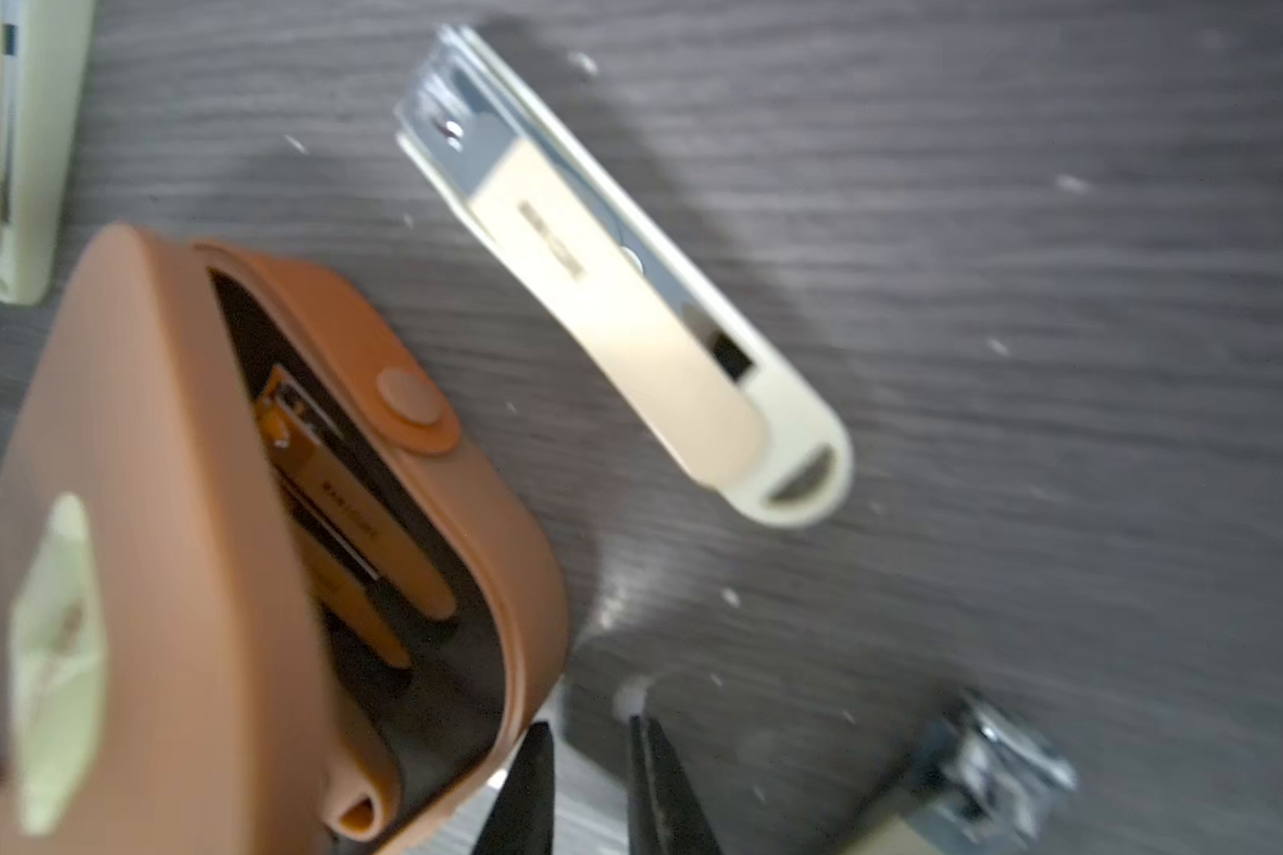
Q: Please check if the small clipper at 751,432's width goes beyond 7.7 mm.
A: yes
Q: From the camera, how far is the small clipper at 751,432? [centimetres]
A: Estimated at 7.1 cm.
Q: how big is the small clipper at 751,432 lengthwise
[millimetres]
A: Roughly 84 mm at its longest.
